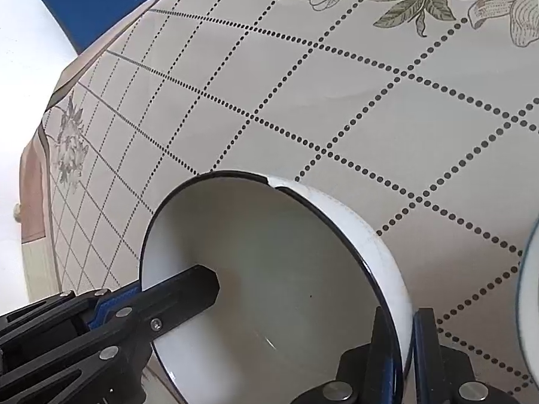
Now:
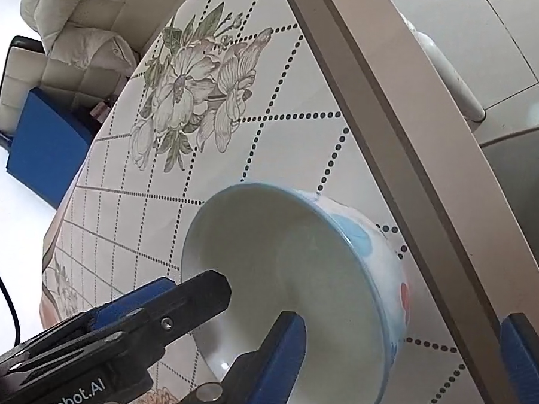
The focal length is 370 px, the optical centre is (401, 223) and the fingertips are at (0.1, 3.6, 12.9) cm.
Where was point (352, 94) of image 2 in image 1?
out of view
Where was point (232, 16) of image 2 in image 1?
out of view
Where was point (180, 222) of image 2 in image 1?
[384, 100]
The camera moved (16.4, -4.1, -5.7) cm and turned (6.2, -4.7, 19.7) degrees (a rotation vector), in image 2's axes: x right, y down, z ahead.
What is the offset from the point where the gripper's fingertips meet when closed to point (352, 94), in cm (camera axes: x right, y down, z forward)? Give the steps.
Match in image 1: out of view, so can't triangulate
Depth by eye ≈ 18.5 cm
Right of the camera ≈ -2.6 cm
Down from the camera ≈ -6.8 cm
From the fingertips = (right, down, depth) - fingertips = (-2.6, -6.8, 18.5) - (0.1, 3.6, 12.9) = (-2.7, -10.4, 5.6) cm
Is that point where the fingertips would close? no
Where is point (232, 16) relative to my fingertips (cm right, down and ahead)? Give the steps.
Match in image 1: out of view, so can't triangulate
Depth by eye ≈ 21.4 cm
Right of the camera ≈ -12.1 cm
Down from the camera ≈ -14.9 cm
From the fingertips = (right, down, depth) - fingertips = (-12.1, -14.9, 21.4) - (0.1, 3.6, 12.9) = (-12.2, -18.5, 8.5) cm
Is that point where the fingertips would close? no
